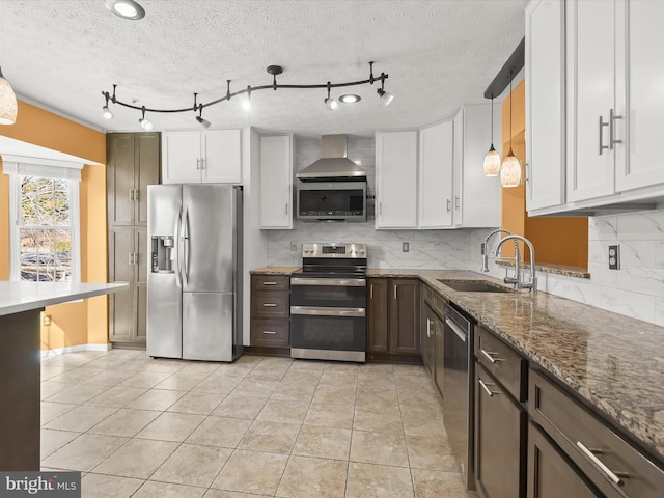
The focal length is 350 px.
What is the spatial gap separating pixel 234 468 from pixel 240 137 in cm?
312

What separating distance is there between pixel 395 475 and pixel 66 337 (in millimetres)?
3912

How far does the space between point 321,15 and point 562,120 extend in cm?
135

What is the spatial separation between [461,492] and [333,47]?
2.64 metres

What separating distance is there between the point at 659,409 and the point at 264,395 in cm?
264

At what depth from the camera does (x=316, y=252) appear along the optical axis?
4164mm

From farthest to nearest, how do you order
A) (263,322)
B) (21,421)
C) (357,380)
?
(263,322), (357,380), (21,421)

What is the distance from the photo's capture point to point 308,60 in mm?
2379

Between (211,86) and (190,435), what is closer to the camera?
(190,435)

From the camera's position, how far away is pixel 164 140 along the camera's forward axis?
389 centimetres

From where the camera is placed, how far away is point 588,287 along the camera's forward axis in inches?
70.1

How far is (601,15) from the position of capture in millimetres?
1214

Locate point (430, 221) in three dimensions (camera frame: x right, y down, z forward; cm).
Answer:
(105, -29, 370)

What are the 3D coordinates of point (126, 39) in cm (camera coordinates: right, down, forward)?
(-127, -129, 214)

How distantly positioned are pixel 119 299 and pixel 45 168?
62.9 inches

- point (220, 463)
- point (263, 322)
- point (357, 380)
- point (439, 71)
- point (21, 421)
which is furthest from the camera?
point (263, 322)

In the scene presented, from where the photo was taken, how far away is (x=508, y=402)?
48.1 inches

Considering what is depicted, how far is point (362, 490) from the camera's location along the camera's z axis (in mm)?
1761

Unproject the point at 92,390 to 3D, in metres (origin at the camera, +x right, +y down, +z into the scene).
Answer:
(-2.03, 1.21, 2.95)

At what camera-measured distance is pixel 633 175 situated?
3.48 feet

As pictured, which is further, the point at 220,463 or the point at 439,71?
the point at 439,71

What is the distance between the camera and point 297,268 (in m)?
4.19
